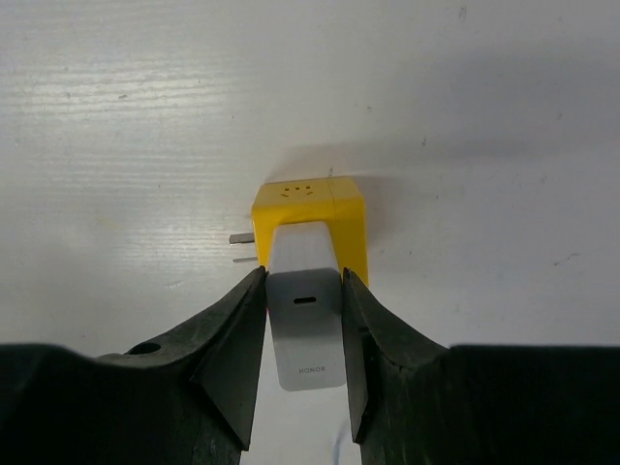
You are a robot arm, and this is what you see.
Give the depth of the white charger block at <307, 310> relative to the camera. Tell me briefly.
Close to 143 mm.
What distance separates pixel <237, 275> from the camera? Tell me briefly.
267 mm.
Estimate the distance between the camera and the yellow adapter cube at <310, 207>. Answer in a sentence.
The yellow adapter cube at <310, 207> sits about 191 mm away.
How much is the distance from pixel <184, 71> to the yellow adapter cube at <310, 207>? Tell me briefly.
Estimated: 115 mm.
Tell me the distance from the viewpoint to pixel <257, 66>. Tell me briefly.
221 mm, roughly.
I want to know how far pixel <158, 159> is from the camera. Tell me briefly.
238 mm.
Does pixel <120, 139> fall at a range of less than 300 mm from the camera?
Yes.
